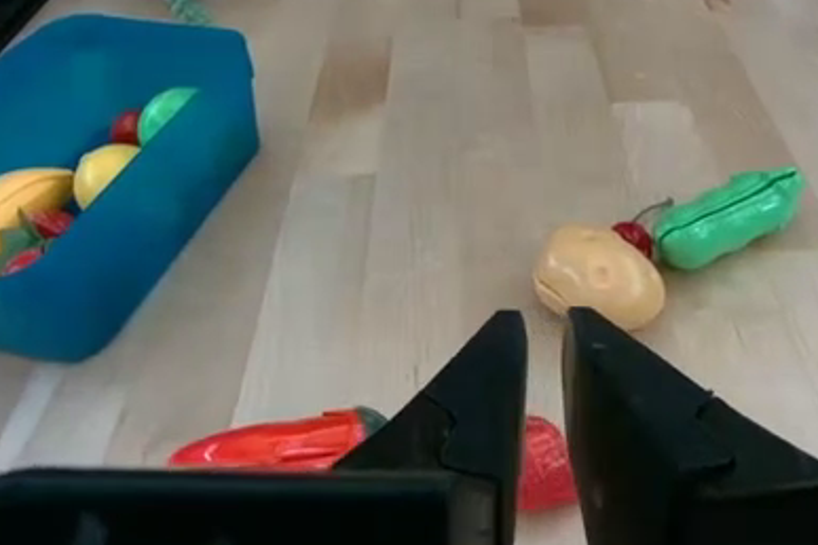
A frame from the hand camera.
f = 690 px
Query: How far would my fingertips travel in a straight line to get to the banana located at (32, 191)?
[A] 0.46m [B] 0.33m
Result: B
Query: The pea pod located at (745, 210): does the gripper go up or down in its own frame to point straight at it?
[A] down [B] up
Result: A
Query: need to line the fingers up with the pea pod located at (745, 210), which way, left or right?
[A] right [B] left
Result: A
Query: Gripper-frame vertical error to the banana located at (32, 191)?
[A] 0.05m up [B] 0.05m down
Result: B
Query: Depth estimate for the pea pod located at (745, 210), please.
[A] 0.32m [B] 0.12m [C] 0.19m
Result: A
